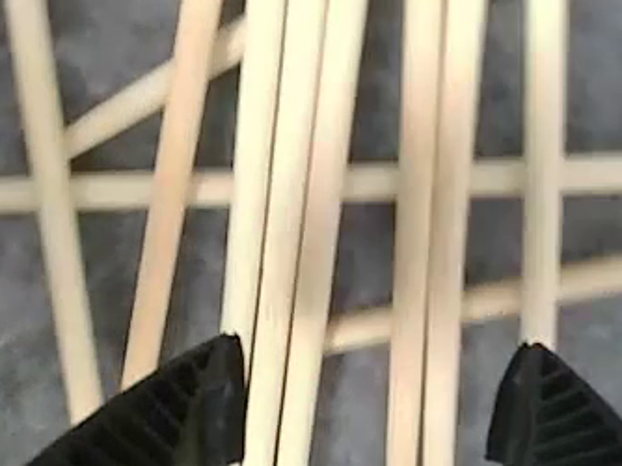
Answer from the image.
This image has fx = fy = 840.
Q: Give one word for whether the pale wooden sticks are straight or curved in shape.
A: Straight
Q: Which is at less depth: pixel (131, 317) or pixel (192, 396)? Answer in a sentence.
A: Comparing pixel (131, 317) with pixel (192, 396), the nearer to the camera is pixel (192, 396).
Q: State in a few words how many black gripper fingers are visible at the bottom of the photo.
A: Two gripper fingers
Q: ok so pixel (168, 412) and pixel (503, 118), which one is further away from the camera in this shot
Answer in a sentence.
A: Between pixel (503, 118) and pixel (168, 412), the one that lies farther from the camera is pixel (503, 118).
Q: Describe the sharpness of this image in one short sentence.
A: The image is slightly blurry and low in resolution.
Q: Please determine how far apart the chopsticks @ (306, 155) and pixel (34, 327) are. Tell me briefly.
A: Straight-line distance, the chopsticks @ (306, 155) to pixel (34, 327): 6.0 centimeters.
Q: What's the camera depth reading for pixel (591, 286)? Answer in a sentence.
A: The camera sees pixel (591, 286) at a depth of 14.5 centimeters.
